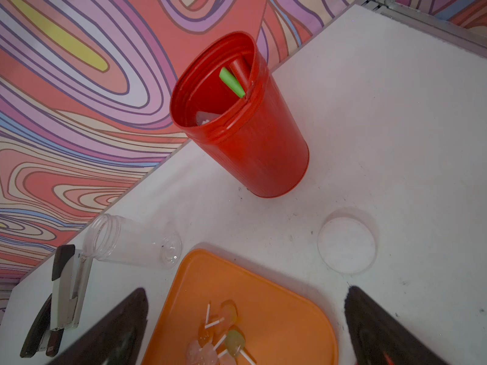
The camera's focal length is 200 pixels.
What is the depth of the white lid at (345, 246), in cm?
19.6
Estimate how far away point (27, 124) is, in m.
0.38
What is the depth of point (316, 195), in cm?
26.0
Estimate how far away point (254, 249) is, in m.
0.27
